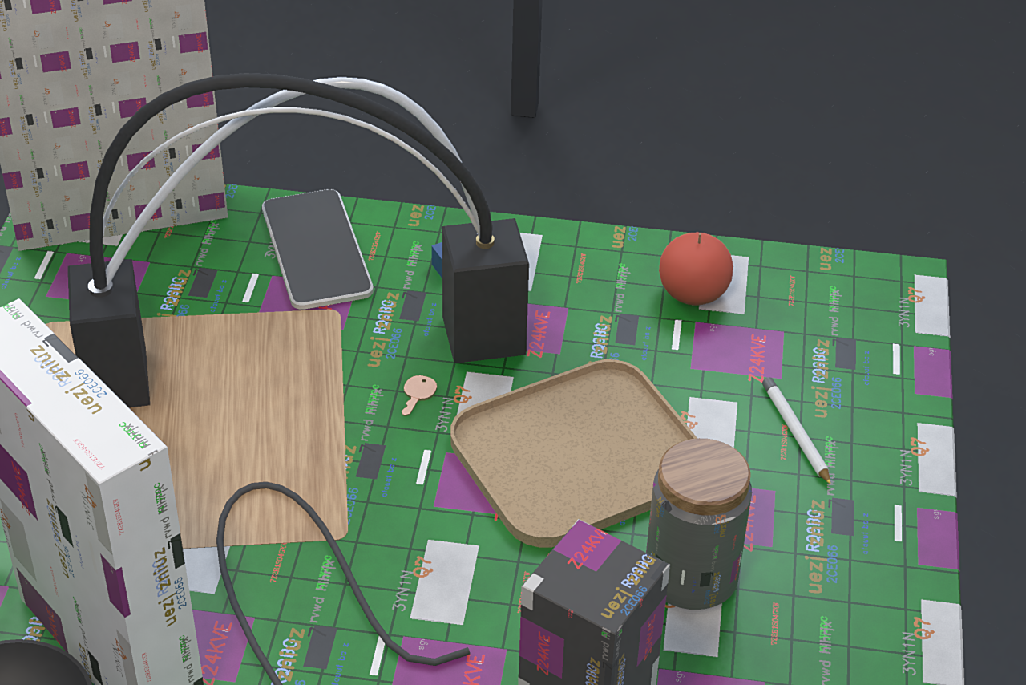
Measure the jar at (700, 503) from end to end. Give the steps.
True size: about 13.8 cm
Edges: (684, 608), (710, 438)
Size in the image = sqrt((710 - 684)^2 + (608 - 438)^2) = 172 px
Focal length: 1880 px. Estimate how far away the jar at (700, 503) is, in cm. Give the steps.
Depth = focal length * true size / size in the image = 1880 * 13.8 / 172 = 150.8 cm
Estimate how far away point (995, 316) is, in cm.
284.4
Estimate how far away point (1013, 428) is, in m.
2.671
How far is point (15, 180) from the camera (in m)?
1.711
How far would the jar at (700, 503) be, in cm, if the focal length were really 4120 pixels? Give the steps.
Depth = focal length * true size / size in the image = 4120 * 13.8 / 172 = 330.6 cm
